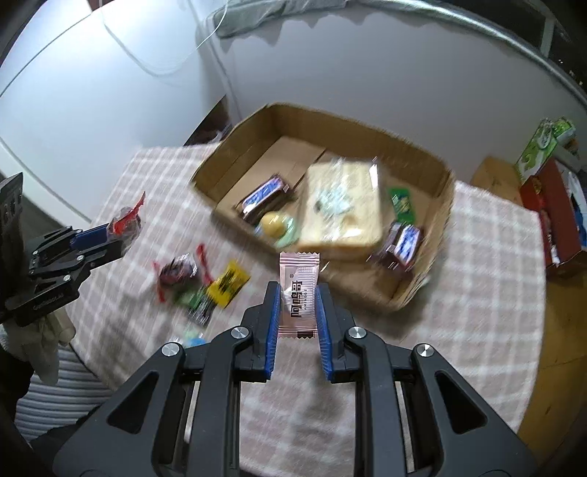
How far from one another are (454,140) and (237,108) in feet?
2.560

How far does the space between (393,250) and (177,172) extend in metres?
0.346

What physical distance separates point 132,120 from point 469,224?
0.680 metres

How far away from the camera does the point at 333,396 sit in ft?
0.556

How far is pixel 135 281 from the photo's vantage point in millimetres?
260

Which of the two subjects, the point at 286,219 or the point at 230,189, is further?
the point at 230,189

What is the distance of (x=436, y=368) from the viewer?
52 mm

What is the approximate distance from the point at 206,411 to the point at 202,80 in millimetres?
789

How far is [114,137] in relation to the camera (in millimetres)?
357

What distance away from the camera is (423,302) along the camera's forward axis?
7.69 inches

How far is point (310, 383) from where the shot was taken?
179mm

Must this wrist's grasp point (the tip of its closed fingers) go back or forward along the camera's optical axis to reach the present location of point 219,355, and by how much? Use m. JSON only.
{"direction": "back", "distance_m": 0.066}

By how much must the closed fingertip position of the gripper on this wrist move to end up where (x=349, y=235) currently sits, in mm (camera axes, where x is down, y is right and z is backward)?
(-34, 48, -70)

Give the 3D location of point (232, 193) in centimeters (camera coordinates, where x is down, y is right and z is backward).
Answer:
(-5.1, -8.2, -28.9)

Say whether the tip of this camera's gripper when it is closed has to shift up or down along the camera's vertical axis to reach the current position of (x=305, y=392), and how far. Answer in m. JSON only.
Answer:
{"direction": "down", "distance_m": 0.116}

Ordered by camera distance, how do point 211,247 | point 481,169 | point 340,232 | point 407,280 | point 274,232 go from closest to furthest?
point 407,280
point 340,232
point 274,232
point 211,247
point 481,169

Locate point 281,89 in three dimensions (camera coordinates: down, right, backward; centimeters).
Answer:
(-45.9, -4.1, -62.7)

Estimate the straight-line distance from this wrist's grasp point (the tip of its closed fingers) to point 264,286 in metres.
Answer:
0.110

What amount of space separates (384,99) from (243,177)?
1.717 feet

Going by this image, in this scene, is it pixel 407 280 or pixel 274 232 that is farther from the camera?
pixel 274 232

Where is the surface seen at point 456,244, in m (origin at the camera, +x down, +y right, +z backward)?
(0.015, 0.188, -0.213)

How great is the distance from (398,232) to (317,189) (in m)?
0.093

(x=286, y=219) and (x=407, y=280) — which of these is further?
(x=286, y=219)

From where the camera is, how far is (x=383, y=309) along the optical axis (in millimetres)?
171

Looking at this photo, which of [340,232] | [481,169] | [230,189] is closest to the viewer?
[340,232]

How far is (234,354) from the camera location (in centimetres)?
6.6

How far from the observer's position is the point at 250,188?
0.288 m
